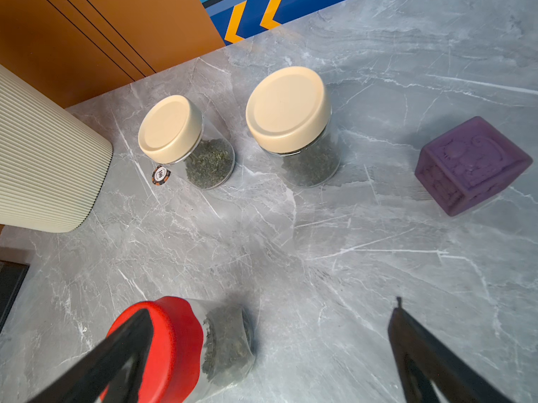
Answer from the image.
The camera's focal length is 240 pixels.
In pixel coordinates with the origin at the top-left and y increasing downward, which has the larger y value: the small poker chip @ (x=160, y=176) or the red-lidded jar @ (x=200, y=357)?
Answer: the red-lidded jar
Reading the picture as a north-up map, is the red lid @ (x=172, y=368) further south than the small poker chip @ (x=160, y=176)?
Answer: yes
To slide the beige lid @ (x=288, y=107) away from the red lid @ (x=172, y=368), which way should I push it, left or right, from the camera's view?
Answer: right
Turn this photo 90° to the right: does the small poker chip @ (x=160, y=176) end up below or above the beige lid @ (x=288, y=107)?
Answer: above
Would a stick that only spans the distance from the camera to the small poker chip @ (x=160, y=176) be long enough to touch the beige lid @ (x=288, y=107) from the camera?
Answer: yes
